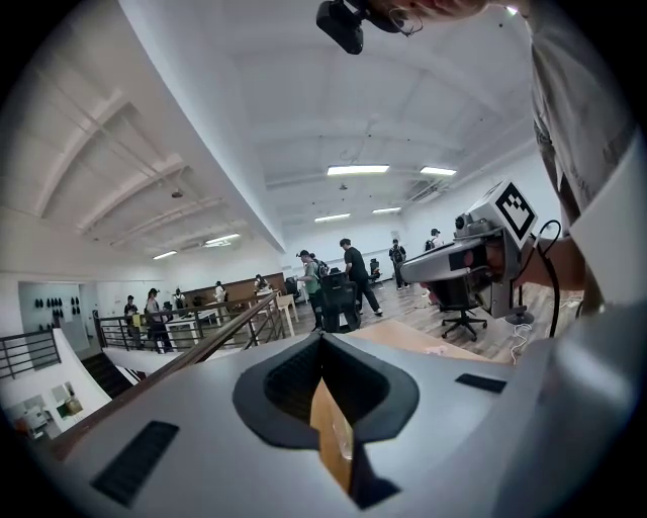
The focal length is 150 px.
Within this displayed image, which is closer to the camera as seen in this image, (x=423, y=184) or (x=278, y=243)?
(x=278, y=243)

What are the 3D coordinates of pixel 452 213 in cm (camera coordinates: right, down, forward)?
(427.4, -148.8, 401.1)

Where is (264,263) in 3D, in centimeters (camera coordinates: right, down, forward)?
(-195.1, 14.9, 494.0)

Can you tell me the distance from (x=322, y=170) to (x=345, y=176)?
1.994ft

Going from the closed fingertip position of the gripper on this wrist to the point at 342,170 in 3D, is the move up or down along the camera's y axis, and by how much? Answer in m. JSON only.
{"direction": "up", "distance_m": 1.548}

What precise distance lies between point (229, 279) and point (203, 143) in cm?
498.4

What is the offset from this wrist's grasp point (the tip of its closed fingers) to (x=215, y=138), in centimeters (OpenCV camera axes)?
(-80.0, -95.6, 70.6)

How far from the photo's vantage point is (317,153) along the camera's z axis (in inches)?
106.76

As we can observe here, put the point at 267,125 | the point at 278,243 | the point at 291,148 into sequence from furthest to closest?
the point at 278,243 → the point at 291,148 → the point at 267,125

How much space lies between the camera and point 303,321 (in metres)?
3.625

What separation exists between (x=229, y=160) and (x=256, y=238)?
4.021 meters

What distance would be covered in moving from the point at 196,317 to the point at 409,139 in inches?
216.80

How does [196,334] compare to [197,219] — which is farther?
[197,219]

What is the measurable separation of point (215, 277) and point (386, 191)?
663.3 centimetres

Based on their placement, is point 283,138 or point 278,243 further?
point 278,243

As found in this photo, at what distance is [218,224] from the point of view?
409.4 centimetres

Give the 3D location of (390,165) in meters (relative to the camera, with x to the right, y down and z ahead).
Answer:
(1.795, -2.466, 3.441)

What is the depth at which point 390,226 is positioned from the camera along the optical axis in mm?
5406

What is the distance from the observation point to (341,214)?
4.950 m

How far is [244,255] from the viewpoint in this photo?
4839mm

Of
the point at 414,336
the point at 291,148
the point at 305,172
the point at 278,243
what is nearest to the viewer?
the point at 414,336

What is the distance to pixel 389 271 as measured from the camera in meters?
5.530

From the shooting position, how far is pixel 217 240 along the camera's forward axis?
4.295m

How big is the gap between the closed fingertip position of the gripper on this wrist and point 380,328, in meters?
1.005

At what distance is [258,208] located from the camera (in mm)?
2105

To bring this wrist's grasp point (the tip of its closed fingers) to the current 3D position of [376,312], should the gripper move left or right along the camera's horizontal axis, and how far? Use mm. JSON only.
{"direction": "right", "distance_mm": 1135}

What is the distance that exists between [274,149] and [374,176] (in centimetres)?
269.2
